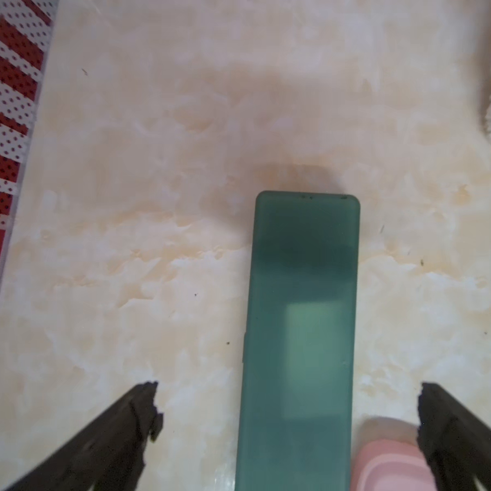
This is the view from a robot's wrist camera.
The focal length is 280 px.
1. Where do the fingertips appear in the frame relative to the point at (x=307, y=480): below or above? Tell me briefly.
In the frame, the fingertips are above the point at (x=307, y=480).
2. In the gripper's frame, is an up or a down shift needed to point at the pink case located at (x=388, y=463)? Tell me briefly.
The gripper should go down.
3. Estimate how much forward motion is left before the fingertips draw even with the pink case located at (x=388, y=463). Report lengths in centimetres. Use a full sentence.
The forward distance from the fingertips along the tool axis to the pink case located at (x=388, y=463) is 3.1 centimetres.
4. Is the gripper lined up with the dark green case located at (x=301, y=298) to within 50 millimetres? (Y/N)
Y
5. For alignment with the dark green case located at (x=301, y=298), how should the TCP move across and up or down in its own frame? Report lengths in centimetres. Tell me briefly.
It's 1.1 centimetres to the right and 2.0 centimetres down.
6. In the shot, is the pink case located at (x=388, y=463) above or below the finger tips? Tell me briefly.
In the shot, the pink case located at (x=388, y=463) is below the finger tips.
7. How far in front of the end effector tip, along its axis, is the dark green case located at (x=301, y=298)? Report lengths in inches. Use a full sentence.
The fingertips would come level with the dark green case located at (x=301, y=298) after a forward move of 3.1 inches.
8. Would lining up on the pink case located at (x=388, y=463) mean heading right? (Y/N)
Y
